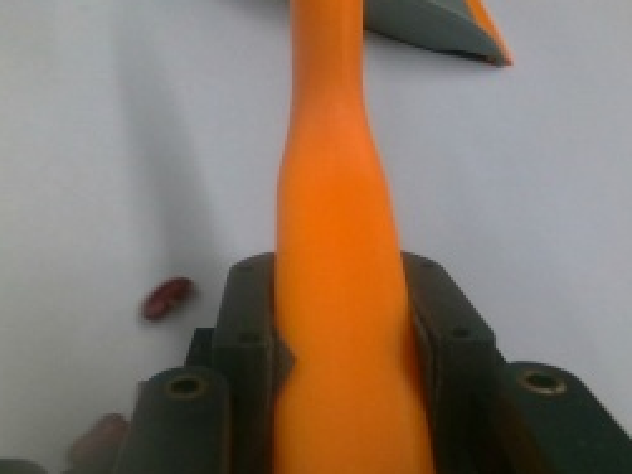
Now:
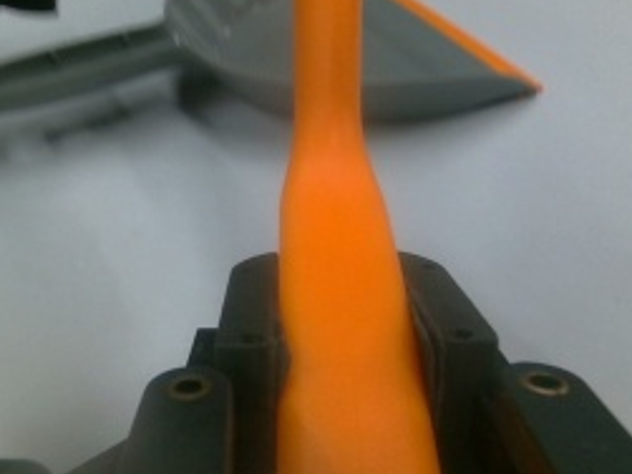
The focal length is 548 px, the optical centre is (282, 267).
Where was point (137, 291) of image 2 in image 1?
[59, 53]
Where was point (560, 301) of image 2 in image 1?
[422, 221]
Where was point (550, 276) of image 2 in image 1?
[426, 200]
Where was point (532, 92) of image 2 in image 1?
[503, 62]
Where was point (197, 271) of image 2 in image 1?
[123, 62]
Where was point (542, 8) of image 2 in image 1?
[554, 5]
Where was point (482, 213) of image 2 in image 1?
[400, 131]
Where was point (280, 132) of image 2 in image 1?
out of view
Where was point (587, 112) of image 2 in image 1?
[538, 99]
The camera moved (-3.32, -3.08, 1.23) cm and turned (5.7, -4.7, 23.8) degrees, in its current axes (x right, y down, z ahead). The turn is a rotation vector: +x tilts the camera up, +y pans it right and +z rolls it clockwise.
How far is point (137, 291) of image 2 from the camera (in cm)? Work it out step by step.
In image 1: (59, 53)
Lens distortion: small
With the camera's turn undone = (59, 53) rotated by (-5.7, 4.7, -23.8) degrees = (61, 210)
Parallax in y = 210 - 291 = -81 px
Pixels from centre = 210 - 267 = -57 px
Depth = (focal length * move down - pixels from centre * move ahead) / parallax = (548 * (-3.08) - (-57) * 1.23) / (-81) = (-1687.84 - (-70.11)) / (-81) = -1617.73 / (-81) = 20.0 cm
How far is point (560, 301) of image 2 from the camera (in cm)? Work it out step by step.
In image 1: (422, 221)
Lens distortion: small
With the camera's turn undone = (422, 221) rotated by (-5.7, 4.7, -23.8) degrees = (448, 211)
Parallax in x = 448 - 560 = -112 px
Pixels from centre = 448 - 282 = 166 px
Depth = (focal length * move right - pixels from centre * move ahead) / parallax = (548 * (-3.32) - 166 * 1.23) / (-112) = (-1819.36 - 204.18) / (-112) = -2023.54 / (-112) = 18.1 cm
